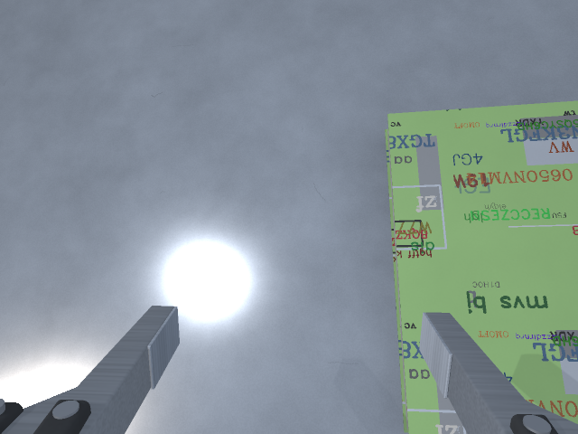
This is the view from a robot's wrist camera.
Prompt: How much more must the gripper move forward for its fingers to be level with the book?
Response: ~8.2 cm

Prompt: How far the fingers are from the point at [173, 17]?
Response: ~27.3 cm

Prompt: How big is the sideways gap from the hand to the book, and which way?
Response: right by 9.7 cm

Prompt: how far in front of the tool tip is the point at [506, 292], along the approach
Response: ~7.1 cm

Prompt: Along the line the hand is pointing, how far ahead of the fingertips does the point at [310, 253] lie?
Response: ~11.0 cm

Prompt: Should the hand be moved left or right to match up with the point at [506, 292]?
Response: right

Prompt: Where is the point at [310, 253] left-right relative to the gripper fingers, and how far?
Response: right by 0.6 cm

